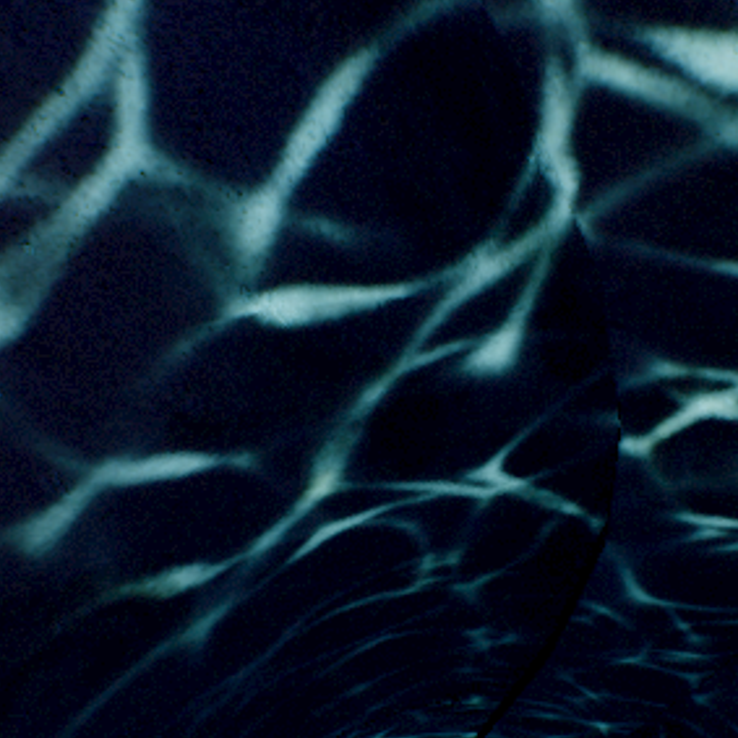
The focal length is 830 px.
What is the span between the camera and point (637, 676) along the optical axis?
13.4ft

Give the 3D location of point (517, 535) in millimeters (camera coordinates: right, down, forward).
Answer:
(597, 673, 3234)

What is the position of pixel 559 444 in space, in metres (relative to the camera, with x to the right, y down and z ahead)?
(0.64, 0.26, 2.75)

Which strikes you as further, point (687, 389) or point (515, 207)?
point (687, 389)

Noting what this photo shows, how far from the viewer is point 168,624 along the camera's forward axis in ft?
8.47

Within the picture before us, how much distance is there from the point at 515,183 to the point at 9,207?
1087mm

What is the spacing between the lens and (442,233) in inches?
83.3

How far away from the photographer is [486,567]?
3.44 m

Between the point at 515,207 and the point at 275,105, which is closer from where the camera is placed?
the point at 275,105

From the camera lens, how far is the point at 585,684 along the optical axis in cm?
436

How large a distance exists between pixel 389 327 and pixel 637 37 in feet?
3.00

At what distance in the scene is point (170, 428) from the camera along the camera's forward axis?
2225 mm

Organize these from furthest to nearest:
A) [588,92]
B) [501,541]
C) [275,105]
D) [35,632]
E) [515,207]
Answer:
[501,541] > [35,632] > [515,207] > [275,105] > [588,92]

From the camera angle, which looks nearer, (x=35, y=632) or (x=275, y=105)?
(x=275, y=105)

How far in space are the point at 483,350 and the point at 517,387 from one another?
200 millimetres

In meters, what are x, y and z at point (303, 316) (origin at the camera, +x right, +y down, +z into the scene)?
(-0.15, -0.11, 2.19)

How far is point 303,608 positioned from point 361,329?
1330 millimetres

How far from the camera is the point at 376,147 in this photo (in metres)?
1.97

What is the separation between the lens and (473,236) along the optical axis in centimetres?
213

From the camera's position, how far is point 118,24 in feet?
5.85

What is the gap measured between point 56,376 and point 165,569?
695 mm

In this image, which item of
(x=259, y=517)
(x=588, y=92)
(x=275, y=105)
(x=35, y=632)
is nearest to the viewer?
(x=588, y=92)

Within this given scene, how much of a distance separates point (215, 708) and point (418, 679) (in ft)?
5.56
